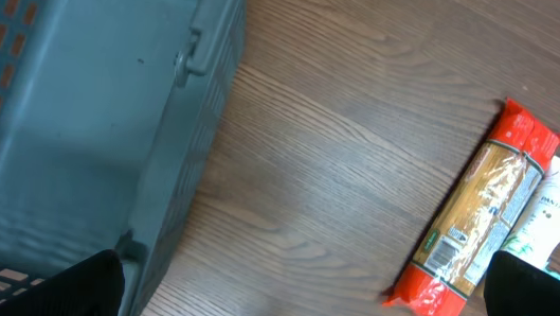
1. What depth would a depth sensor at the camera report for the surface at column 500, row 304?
about 84 mm
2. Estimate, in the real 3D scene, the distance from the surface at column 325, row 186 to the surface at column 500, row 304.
about 350 mm
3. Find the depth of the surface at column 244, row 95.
about 438 mm
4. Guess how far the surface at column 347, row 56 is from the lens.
about 438 mm
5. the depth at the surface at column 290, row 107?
about 437 mm
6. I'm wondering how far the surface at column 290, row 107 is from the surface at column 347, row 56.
about 100 mm
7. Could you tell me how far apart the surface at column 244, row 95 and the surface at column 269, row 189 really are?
about 122 mm
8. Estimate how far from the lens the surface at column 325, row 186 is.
about 434 mm
